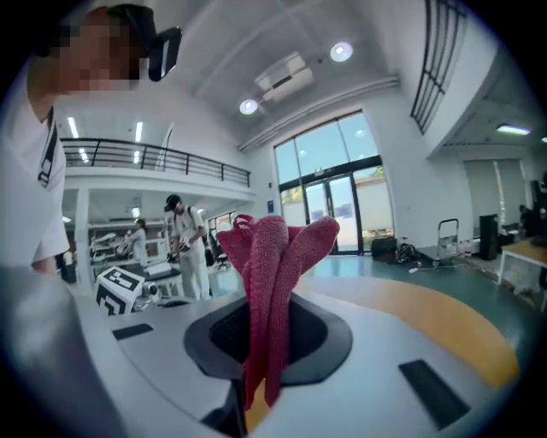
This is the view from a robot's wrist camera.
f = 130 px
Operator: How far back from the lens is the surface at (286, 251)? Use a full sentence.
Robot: Along the camera's viewing axis, the surface at (286, 251) is 92 millimeters out.
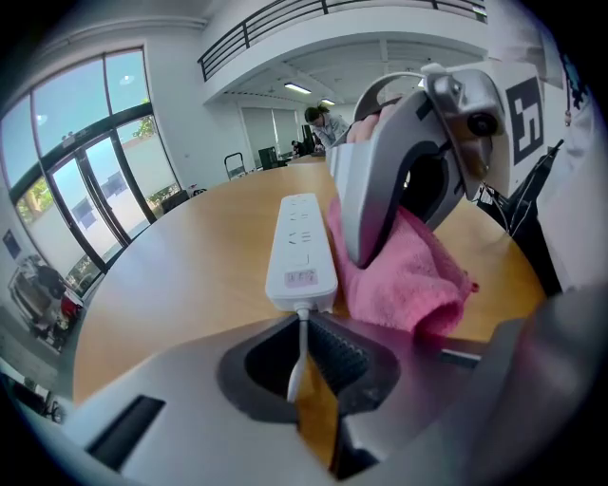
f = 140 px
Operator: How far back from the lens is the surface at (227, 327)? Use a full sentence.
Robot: Along the camera's viewing axis, the surface at (227, 327) is 110 millimeters out.
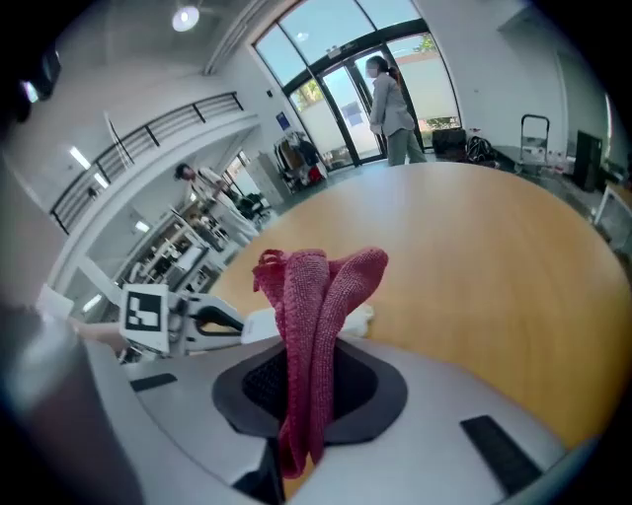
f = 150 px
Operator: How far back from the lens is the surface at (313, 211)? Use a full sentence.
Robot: Along the camera's viewing axis, the surface at (313, 211) is 481 millimeters out.
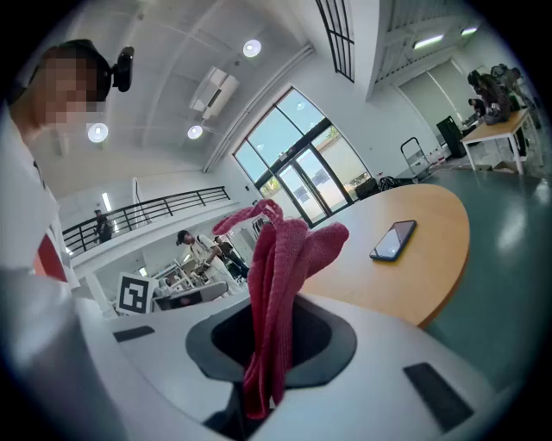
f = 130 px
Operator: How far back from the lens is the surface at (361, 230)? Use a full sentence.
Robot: Along the camera's viewing axis, the surface at (361, 230) is 482 millimeters out.
